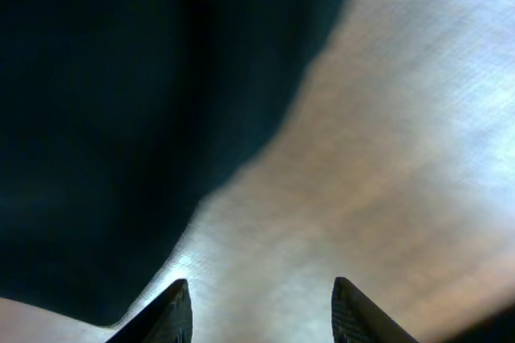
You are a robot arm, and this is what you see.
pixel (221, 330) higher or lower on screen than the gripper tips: lower
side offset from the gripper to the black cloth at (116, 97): left: 44 millimeters
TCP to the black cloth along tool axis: 29 millimeters
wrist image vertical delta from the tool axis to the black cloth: up: 51 millimeters
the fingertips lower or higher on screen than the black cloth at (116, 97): lower
